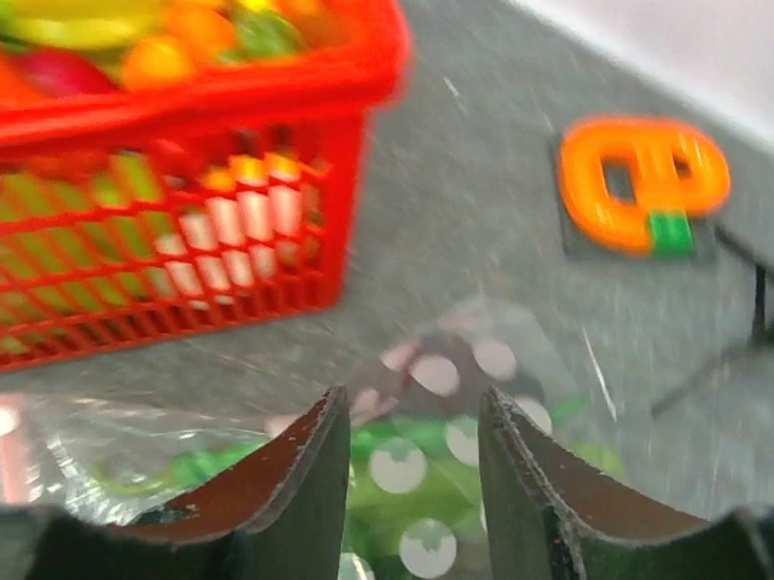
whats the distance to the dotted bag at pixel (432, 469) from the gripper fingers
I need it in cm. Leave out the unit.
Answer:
15.5
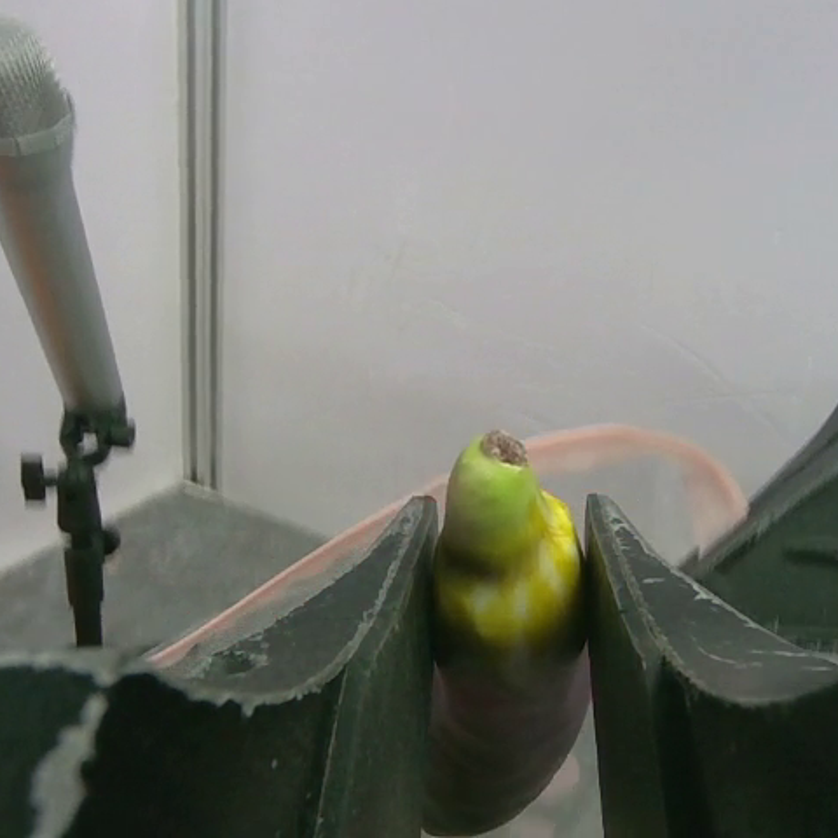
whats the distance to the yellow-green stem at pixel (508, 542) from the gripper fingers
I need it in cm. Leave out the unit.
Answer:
4.3
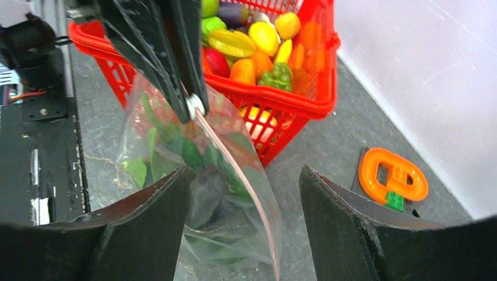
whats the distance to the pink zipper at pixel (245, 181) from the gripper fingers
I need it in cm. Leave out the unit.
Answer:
1.0
